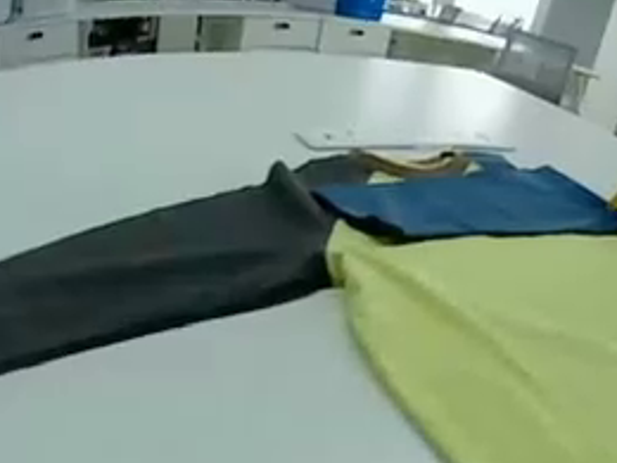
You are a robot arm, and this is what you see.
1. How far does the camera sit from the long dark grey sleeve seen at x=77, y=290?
270 mm
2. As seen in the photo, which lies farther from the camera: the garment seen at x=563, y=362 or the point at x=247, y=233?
the point at x=247, y=233
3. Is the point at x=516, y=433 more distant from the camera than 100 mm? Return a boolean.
true
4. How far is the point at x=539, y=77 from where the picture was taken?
2731 mm
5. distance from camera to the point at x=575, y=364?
243 mm
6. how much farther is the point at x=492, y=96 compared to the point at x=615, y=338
699 mm
